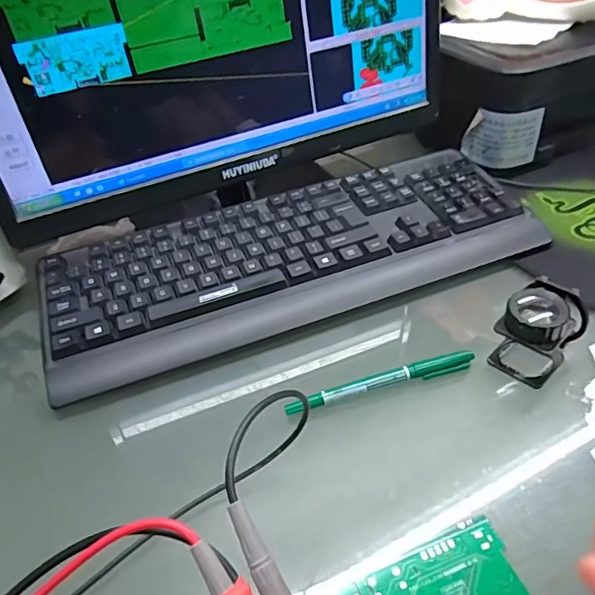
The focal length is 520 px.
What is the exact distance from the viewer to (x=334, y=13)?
1.548 feet

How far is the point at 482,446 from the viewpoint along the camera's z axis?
0.335 metres

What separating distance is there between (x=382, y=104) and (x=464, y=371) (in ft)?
0.975

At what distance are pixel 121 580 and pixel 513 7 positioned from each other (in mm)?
674

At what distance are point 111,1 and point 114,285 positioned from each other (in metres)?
0.219

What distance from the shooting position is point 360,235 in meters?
0.468

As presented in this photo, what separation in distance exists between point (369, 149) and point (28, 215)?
1.353 ft

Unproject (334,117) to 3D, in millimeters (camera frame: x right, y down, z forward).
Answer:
(36, -178, 520)

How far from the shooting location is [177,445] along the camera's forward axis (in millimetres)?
358

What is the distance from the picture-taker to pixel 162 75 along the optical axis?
1.449 feet

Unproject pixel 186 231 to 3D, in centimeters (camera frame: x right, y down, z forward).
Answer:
(-10.3, -6.1, 48.4)

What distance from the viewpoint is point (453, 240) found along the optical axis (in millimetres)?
469

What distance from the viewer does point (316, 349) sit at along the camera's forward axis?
1.348 ft

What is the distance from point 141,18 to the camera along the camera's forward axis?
1.352ft

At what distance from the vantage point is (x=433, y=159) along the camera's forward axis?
0.559 m

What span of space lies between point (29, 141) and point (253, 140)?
0.631 feet

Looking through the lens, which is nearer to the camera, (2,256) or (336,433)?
(336,433)

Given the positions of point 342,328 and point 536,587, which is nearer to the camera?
point 536,587

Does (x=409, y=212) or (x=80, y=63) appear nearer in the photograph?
(x=80, y=63)

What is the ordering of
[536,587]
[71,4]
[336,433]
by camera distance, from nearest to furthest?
[536,587] < [336,433] < [71,4]

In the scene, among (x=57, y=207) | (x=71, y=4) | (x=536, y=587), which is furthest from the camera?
(x=57, y=207)

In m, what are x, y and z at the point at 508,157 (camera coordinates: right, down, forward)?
(0.229, -0.151, 0.569)

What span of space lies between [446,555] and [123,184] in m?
0.380
